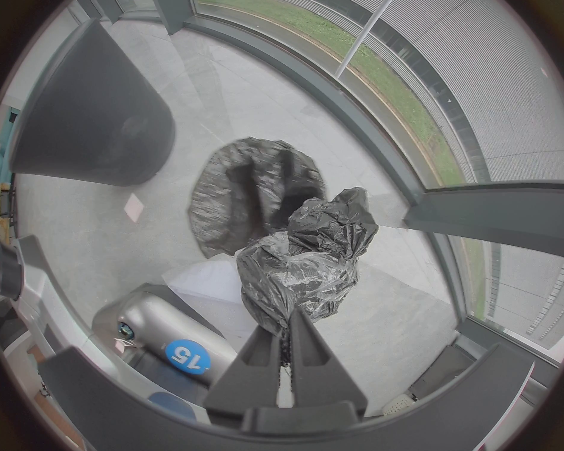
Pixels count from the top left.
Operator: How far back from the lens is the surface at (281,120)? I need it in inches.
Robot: Close to 18 in.
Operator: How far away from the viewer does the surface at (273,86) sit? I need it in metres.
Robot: Its depth is about 0.43 m.
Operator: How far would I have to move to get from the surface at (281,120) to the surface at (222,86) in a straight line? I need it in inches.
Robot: Best guess: 10 in.
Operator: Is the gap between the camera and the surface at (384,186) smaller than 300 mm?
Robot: no
